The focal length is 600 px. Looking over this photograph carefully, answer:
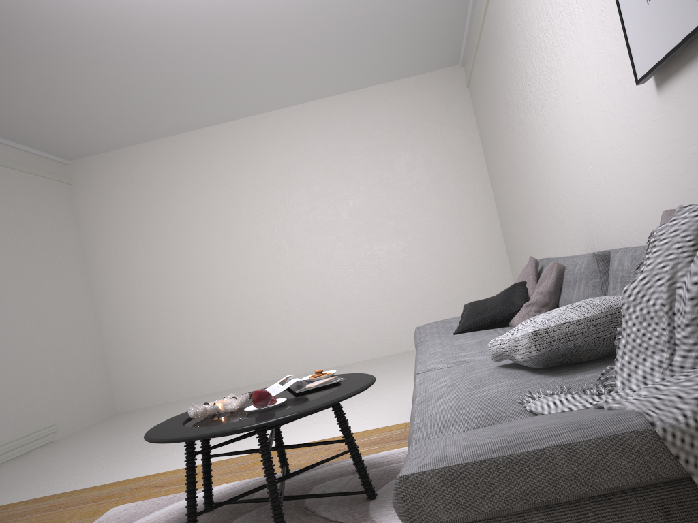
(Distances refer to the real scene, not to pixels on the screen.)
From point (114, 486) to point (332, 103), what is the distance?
5117 millimetres

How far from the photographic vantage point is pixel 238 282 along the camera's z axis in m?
7.38

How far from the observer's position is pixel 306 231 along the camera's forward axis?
7333mm

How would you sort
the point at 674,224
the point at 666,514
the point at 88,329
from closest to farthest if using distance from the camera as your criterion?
the point at 666,514, the point at 674,224, the point at 88,329

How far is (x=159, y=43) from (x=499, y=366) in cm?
436

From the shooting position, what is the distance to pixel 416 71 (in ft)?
23.4

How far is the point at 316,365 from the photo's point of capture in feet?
23.9

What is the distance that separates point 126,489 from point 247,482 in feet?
3.04

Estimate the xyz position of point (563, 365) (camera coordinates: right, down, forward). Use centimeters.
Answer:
(57, 31, 181)

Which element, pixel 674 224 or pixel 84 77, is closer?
pixel 674 224

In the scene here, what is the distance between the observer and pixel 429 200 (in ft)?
23.7

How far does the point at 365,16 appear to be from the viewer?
541 centimetres

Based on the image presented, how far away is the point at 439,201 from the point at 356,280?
1368 mm

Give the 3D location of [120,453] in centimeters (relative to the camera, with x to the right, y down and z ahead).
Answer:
(-193, 147, 462)

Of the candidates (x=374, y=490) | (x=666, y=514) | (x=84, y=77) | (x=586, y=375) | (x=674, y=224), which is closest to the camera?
(x=666, y=514)

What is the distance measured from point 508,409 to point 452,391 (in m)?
0.35

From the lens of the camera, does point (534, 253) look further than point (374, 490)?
Yes

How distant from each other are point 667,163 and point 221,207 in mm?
5896

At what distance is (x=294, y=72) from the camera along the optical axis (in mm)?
6350

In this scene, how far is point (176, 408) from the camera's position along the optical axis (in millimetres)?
6654

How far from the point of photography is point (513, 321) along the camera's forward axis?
3.02m

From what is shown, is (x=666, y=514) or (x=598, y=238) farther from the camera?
(x=598, y=238)

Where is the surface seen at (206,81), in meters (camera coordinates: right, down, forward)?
(-1.67, -1.82, 6.07)
